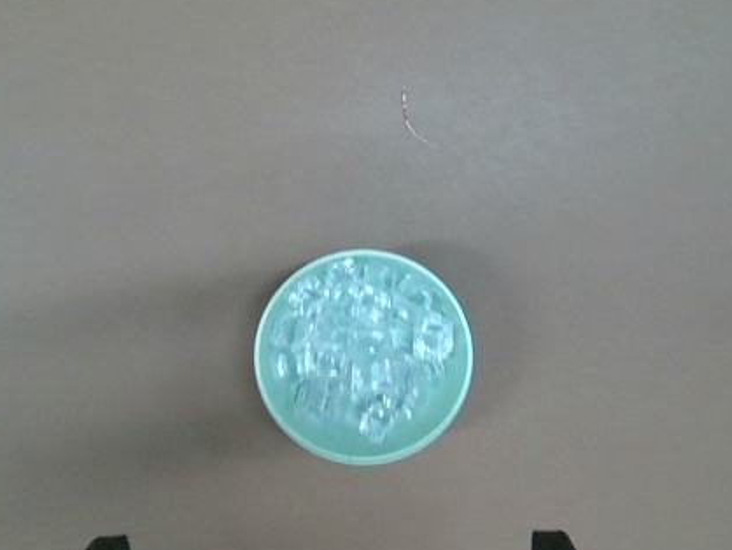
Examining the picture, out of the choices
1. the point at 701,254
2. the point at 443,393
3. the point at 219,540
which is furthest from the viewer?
the point at 219,540

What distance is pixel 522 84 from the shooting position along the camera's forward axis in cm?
44.5

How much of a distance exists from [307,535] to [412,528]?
7.6 centimetres

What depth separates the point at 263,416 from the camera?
475 millimetres

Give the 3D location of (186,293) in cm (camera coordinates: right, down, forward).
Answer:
(-12.2, 1.3, 46.5)

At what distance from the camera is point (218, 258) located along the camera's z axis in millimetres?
462

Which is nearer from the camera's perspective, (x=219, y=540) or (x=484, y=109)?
(x=484, y=109)

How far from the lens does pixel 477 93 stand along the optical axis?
1.465ft

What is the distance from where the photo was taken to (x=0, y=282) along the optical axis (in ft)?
1.53

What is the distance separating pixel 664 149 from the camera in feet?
1.47

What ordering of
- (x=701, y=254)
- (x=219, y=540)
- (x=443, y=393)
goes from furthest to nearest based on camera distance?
(x=219, y=540) > (x=701, y=254) > (x=443, y=393)

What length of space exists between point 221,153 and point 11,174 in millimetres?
142

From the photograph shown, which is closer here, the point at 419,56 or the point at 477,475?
the point at 419,56

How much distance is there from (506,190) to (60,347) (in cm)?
32.5

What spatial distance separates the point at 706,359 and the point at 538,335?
0.394 feet

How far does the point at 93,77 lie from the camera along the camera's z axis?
1.470 feet

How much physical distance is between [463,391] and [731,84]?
269 millimetres

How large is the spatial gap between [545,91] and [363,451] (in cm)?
26.3

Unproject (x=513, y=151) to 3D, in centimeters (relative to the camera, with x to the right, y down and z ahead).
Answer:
(9.8, -8.2, 45.1)

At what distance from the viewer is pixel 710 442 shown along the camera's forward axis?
18.60 inches

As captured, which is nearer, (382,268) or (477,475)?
(382,268)

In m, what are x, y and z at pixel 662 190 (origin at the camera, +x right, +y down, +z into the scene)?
(0.199, -0.057, 0.452)

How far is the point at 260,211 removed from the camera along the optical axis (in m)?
0.46
